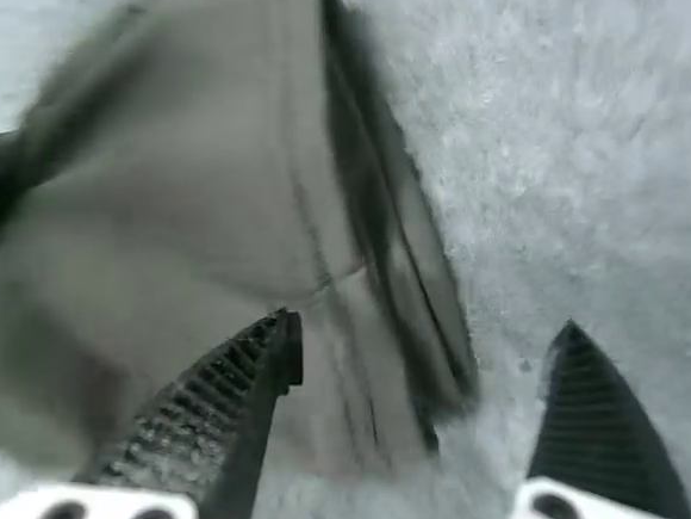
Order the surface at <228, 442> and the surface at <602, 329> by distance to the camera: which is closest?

The surface at <228, 442>

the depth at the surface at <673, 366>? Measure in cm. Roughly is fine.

15 centimeters

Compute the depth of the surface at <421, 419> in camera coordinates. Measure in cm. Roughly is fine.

17 centimeters

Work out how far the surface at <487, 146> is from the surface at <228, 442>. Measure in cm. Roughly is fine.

12 centimeters

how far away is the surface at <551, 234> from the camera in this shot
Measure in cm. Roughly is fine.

16 centimeters

